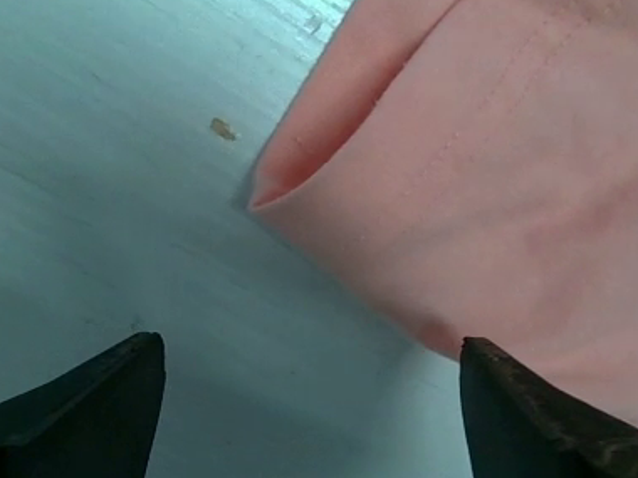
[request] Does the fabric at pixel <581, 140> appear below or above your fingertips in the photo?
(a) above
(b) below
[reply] a
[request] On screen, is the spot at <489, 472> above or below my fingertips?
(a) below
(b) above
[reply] a
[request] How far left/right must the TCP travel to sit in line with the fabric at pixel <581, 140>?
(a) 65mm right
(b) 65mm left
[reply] a
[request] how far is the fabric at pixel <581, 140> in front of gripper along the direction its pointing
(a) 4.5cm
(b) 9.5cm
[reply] a
